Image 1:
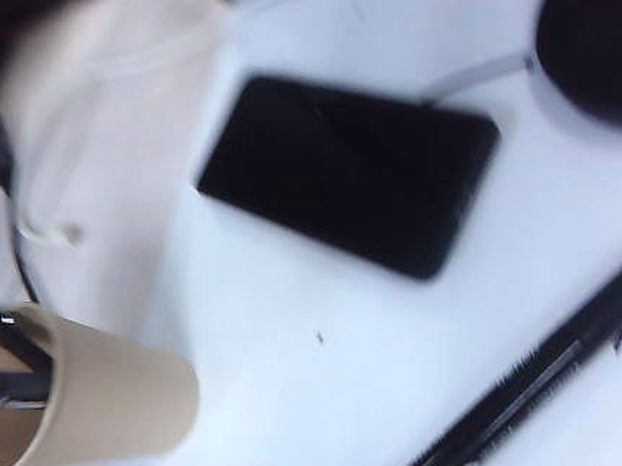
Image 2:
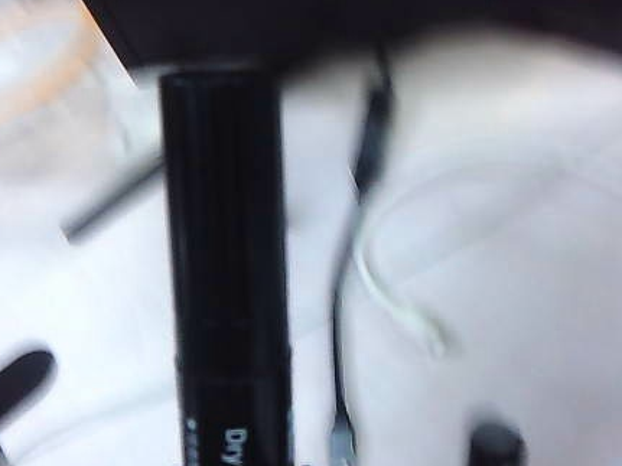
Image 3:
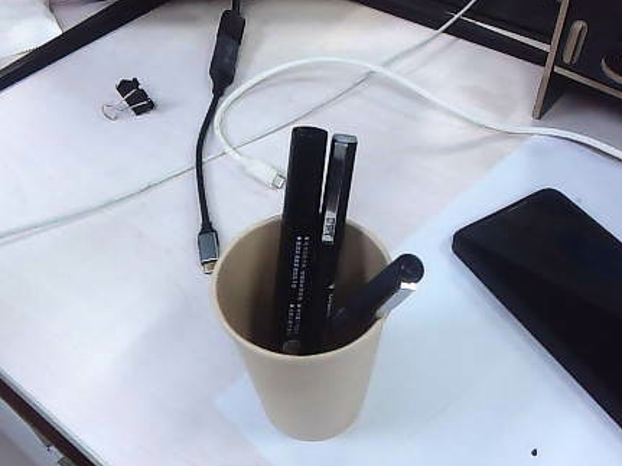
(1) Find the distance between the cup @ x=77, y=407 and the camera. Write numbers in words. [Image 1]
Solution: eleven inches
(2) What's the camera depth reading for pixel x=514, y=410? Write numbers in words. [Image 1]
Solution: nine inches
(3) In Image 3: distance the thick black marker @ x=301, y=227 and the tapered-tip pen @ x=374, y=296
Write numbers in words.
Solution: two inches
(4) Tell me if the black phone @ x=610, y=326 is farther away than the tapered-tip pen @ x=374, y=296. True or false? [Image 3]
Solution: true
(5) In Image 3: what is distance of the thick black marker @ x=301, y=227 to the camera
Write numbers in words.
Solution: eleven inches
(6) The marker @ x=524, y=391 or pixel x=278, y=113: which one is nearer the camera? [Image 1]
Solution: the marker @ x=524, y=391
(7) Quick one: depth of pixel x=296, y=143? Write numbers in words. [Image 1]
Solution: fourteen inches
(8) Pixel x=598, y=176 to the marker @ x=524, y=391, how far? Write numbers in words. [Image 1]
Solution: four inches
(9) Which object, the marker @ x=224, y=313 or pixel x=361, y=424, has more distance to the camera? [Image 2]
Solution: pixel x=361, y=424
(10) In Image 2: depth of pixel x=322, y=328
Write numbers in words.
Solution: fourteen inches
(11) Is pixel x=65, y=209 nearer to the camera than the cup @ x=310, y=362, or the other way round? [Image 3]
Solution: the cup @ x=310, y=362
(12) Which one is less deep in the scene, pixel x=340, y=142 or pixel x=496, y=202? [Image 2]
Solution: pixel x=496, y=202
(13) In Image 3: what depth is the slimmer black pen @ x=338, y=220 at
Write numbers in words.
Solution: eleven inches
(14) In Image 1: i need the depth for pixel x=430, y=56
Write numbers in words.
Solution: thirteen inches
